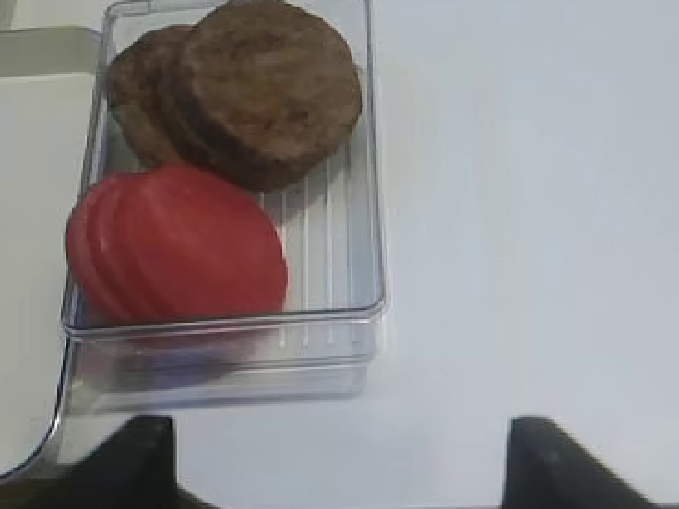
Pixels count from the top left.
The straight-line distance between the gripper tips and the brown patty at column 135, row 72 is 349 mm.
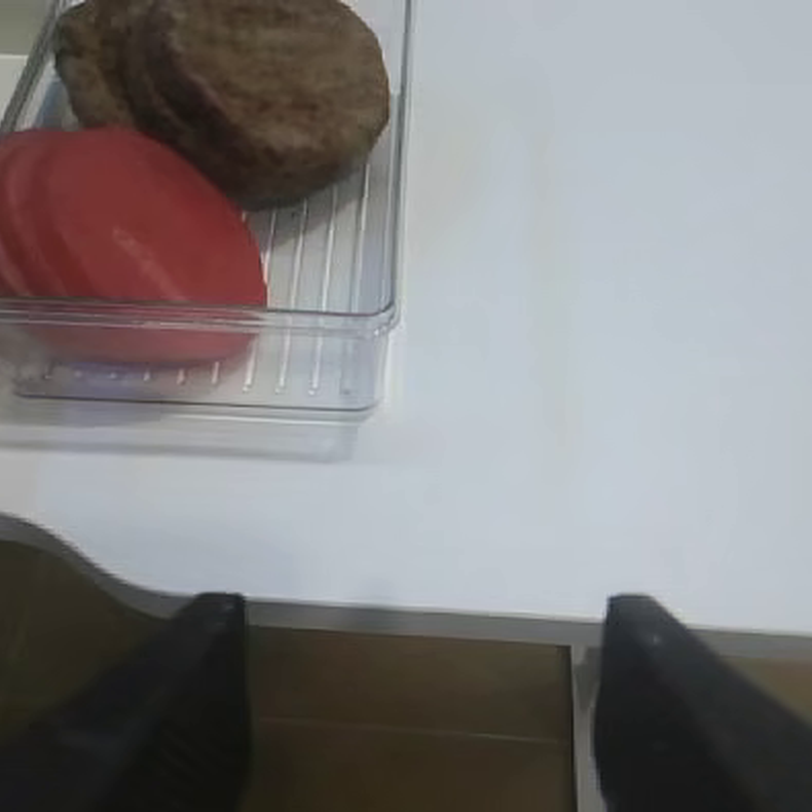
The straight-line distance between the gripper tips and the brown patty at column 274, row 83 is 293 mm.
